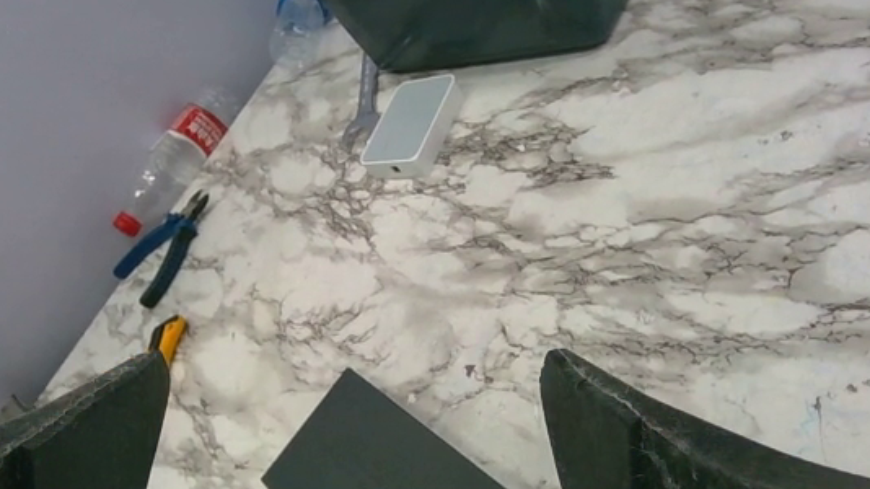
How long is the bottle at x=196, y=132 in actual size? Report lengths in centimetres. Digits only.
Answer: 22.5
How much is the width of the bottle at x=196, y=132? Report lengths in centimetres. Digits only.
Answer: 6.3
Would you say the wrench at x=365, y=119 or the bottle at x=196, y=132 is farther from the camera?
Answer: bottle
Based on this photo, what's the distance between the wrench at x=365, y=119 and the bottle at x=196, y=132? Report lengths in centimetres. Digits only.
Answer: 26.6
